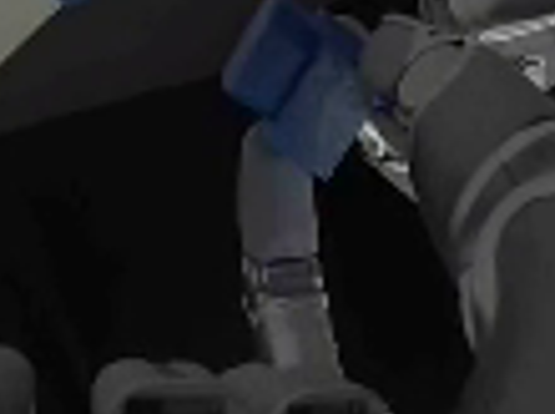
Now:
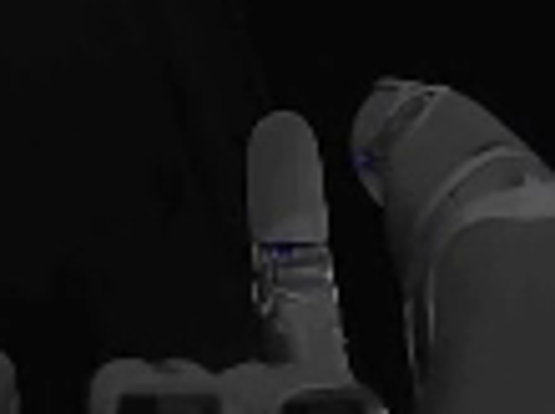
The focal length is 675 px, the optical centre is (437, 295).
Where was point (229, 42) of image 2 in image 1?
[5, 246]
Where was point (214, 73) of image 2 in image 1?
out of view
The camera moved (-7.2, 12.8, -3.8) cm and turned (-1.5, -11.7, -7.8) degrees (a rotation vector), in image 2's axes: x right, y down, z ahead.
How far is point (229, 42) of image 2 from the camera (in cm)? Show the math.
Same point in image 1: (5, 246)
Lens distortion: too large to triangulate
Depth ≈ 77.4 cm
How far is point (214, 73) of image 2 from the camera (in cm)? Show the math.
Same point in image 1: out of view, so can't triangulate
Depth ≈ 76.6 cm
